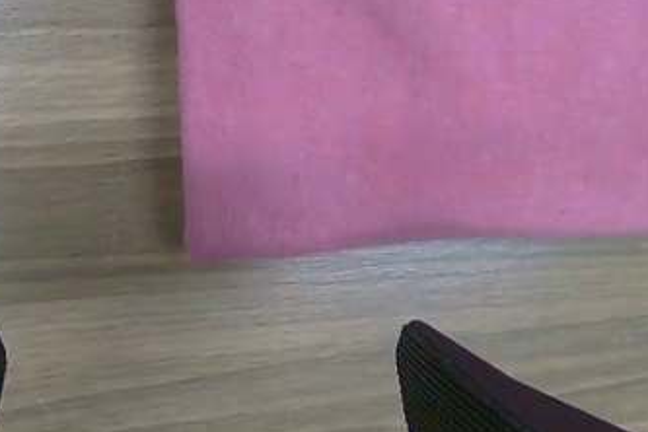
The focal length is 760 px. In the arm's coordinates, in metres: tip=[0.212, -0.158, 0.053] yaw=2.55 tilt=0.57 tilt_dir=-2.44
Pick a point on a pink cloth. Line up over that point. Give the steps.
Pink cloth: pixel (491, 2)
Spot straight below the gripper: (172, 252)
Gap right in the picture ≈ 0.072 m
Gap up in the picture ≈ 0.059 m
Picture right, in the arm's axes = (cos(yaw), sin(yaw)) = (cos(2.55), sin(2.55)) = (-0.830, 0.558)
Picture up, in the arm's axes = (-sin(yaw), cos(yaw)) = (-0.558, -0.830)
Move = gap right × picture right + gap up × picture up = 0.072 × (-0.830, 0.558) + 0.059 × (-0.558, -0.830) = (-0.093, -0.009) m
Goal = tip + move = (0.212, -0.158) + (-0.093, -0.009) = (0.119, -0.167) m
Length of the move = √((-0.093)² + (-0.009)²) = 0.093 m
Already lined up (within 0.02 m)? 0.093 ≥ 0.02, so no
